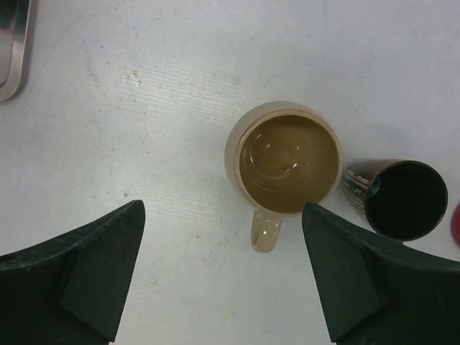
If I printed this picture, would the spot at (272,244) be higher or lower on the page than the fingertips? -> The spot at (272,244) is lower in the picture.
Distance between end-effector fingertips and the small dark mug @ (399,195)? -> 20.9 centimeters away.
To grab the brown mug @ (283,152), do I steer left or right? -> Right, as far as I can tell.
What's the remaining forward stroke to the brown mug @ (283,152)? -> That'd be 12.6 centimeters.
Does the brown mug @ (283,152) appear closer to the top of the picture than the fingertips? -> Yes.
